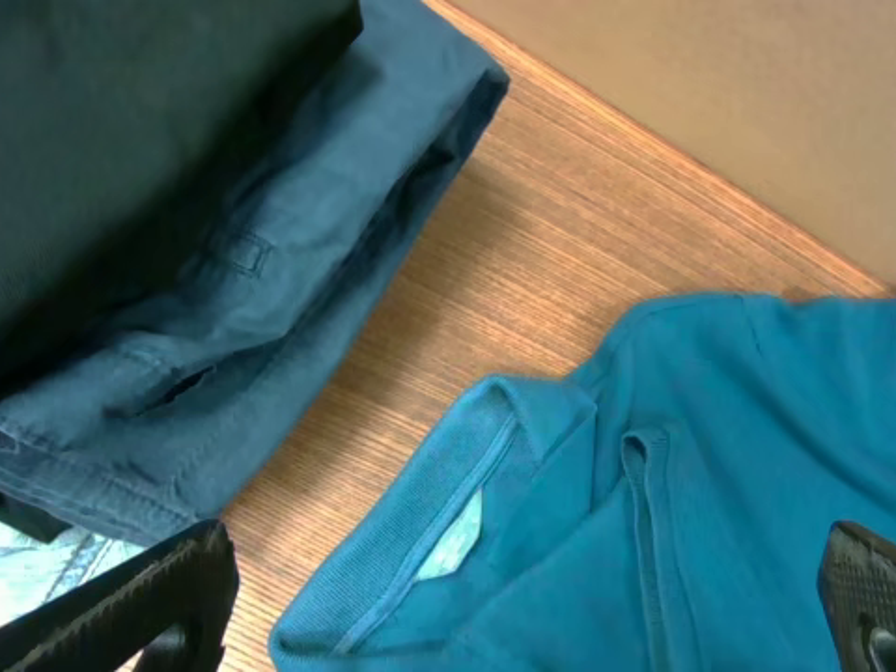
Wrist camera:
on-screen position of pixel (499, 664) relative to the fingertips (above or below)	Below
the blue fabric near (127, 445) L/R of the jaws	Left
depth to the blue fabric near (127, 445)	20.5 cm
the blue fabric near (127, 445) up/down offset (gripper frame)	Down: 5.1 cm
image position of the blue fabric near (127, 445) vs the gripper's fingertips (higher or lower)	Higher
